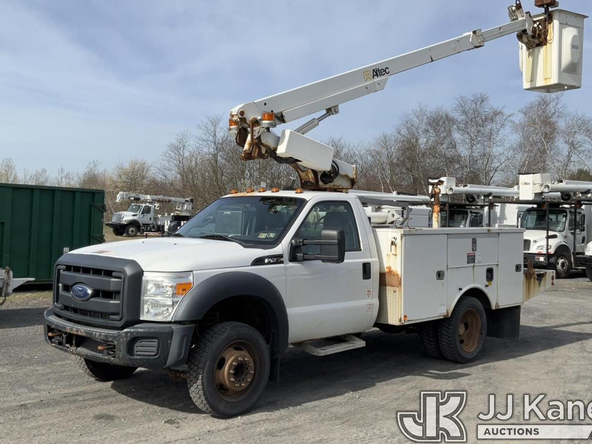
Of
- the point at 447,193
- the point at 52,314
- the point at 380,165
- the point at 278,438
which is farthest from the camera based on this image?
the point at 380,165

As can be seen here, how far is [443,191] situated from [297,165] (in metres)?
14.6

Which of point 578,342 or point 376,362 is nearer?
point 376,362

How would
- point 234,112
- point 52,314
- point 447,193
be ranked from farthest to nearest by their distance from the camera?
point 447,193 > point 234,112 > point 52,314

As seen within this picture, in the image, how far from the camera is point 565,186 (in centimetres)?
2062

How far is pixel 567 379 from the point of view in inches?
272

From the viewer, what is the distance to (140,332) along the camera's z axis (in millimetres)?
5058

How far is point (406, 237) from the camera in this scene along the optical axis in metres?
6.77

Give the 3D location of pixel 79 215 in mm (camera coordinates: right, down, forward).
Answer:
(-4713, -138, 13762)

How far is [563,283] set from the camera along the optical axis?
18.6m

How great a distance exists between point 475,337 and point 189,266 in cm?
421

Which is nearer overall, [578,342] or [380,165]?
[578,342]

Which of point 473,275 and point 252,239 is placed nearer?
point 252,239

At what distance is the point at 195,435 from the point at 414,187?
36.5 meters

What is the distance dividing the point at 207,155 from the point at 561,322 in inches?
1057

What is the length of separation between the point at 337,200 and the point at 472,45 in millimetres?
4773

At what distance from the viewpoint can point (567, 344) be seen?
8958 millimetres

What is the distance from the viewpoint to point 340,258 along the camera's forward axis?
5.80 m

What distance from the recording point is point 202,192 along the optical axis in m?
36.7

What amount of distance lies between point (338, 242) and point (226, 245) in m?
1.04

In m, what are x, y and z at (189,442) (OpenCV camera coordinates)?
(-0.82, 1.69, 4.88)

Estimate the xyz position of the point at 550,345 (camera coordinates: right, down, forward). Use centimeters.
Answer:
(362, 175, 888)

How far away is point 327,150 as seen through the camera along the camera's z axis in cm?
757
